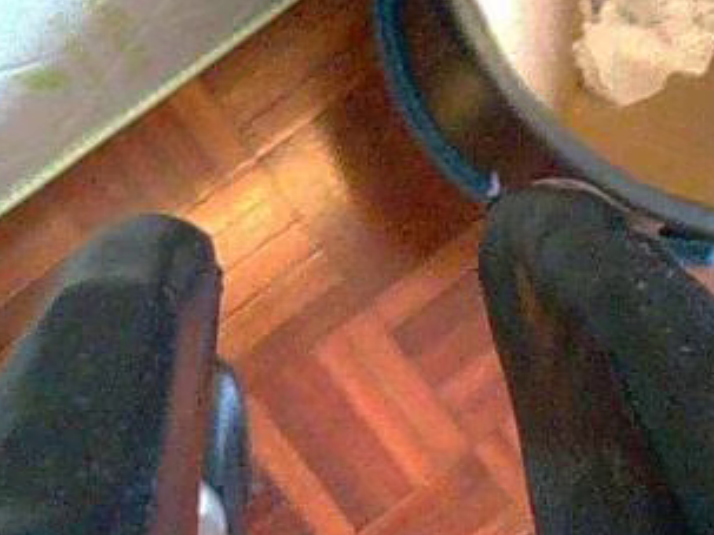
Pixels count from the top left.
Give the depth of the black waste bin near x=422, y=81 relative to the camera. Roughly 18.2 inches.
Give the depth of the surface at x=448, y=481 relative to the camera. Roughly 26.0 inches.
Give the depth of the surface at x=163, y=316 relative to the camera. Roughly 2.8 inches.
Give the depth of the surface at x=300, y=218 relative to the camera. Roughly 25.6 inches.
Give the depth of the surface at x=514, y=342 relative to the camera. Roughly 3.7 inches.
